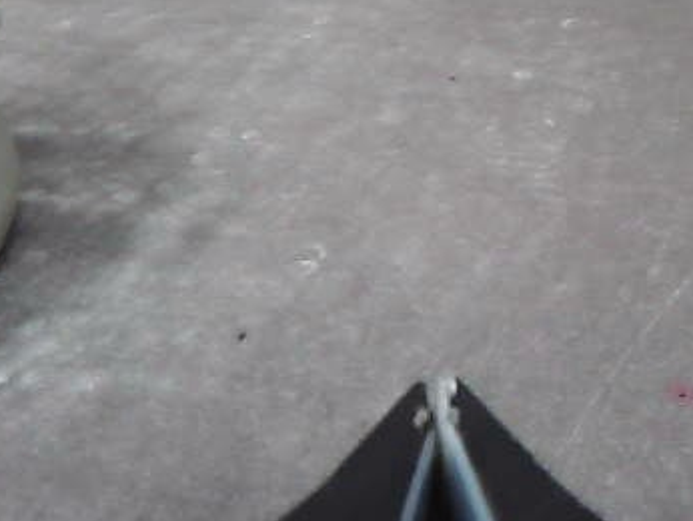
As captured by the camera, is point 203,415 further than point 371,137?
No

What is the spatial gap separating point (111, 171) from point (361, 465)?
0.38 m

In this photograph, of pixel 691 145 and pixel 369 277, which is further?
pixel 691 145

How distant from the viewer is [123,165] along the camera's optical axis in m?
0.46

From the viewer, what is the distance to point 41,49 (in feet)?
2.01

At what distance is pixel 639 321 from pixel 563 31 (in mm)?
289

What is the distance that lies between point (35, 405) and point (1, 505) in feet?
0.14

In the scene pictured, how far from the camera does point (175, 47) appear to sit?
594mm

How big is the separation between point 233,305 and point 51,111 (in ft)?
0.76

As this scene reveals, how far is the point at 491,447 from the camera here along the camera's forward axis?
4.16 inches

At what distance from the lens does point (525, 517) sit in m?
0.09

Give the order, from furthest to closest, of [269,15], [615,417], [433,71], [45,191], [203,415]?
[269,15] > [433,71] > [45,191] > [203,415] > [615,417]

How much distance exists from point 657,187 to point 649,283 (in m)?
0.07

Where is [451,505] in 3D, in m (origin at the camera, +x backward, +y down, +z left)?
(-0.108, 0.029, -0.013)

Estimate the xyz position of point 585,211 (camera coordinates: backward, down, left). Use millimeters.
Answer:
(-382, -21, -103)

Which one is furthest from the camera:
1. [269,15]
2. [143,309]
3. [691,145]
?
[269,15]

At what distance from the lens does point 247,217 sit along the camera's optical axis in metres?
0.41

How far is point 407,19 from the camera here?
597 millimetres

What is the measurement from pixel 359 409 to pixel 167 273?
119mm

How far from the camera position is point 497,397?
0.30 m

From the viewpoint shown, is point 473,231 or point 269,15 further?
point 269,15

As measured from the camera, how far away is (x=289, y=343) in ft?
1.10

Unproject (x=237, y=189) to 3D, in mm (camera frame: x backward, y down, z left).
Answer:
(-432, -34, 51)
